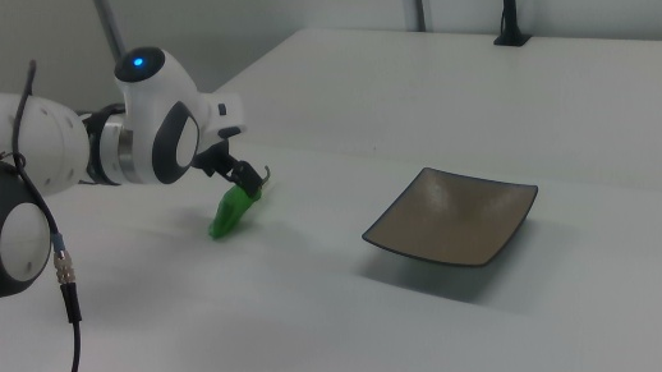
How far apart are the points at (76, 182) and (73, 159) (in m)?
0.037
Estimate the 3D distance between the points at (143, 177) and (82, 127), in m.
0.205
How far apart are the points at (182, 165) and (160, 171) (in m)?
0.034
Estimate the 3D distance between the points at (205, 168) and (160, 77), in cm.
22.3
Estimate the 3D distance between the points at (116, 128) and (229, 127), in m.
0.172
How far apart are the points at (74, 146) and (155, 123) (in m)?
0.215
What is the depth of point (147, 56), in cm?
103.8
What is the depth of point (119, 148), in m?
1.021
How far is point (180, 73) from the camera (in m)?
1.063
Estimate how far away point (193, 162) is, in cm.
120.4
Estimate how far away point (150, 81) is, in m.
1.017
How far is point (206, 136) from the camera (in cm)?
114.4
